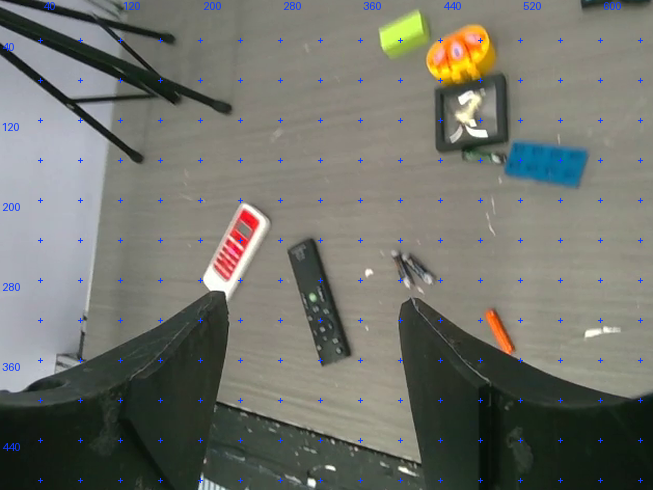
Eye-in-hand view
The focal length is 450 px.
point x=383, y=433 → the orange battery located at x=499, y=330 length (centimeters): 17.0
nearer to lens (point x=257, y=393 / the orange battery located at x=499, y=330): orange battery located at x=499, y=330
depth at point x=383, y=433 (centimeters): 48.5
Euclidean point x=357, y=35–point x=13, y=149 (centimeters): 63.8
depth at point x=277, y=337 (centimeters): 58.0
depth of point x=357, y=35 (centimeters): 56.4
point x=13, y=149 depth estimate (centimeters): 78.1
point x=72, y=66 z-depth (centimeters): 85.7
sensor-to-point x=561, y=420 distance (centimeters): 5.0
